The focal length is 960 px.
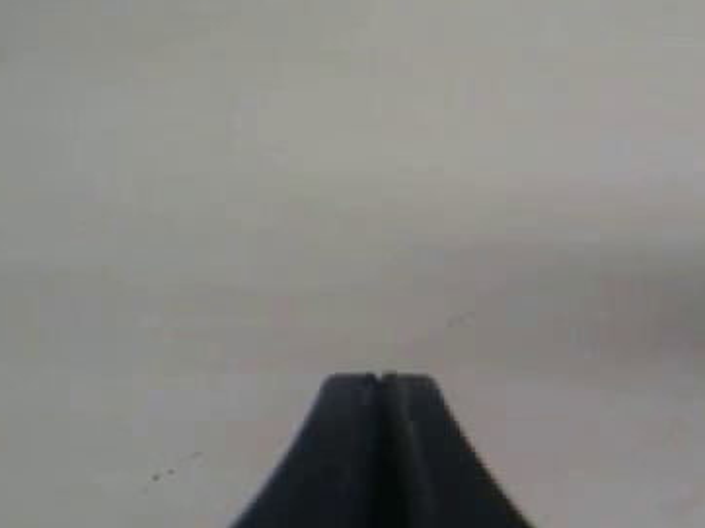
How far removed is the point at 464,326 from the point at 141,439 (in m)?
0.128

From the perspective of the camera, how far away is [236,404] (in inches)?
14.10

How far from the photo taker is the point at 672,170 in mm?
447

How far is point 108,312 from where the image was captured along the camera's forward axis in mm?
401

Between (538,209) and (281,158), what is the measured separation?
0.433 feet

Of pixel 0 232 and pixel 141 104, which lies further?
pixel 141 104

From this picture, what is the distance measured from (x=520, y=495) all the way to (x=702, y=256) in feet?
0.477

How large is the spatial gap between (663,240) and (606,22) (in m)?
0.207

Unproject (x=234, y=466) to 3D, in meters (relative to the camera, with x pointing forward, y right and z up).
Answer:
(0.337, -0.040, -0.069)

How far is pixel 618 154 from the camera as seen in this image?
0.461 meters

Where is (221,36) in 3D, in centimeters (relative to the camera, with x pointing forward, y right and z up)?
(58.7, -8.2, 14.1)

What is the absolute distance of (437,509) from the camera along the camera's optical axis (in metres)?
0.086

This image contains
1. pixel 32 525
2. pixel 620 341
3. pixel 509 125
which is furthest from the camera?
pixel 509 125

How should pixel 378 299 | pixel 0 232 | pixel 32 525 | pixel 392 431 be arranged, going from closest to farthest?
1. pixel 392 431
2. pixel 32 525
3. pixel 378 299
4. pixel 0 232

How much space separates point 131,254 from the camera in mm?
430

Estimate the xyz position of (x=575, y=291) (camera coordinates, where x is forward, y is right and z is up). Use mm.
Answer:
(390, 91, -11)

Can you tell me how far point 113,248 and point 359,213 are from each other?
11.1 cm

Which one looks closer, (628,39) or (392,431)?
(392,431)

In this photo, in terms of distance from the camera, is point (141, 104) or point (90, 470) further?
point (141, 104)

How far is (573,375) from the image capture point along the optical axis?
0.356 m

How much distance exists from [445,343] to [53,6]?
40.8 cm

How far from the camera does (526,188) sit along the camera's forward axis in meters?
0.446

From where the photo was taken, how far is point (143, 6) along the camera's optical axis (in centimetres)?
62.7
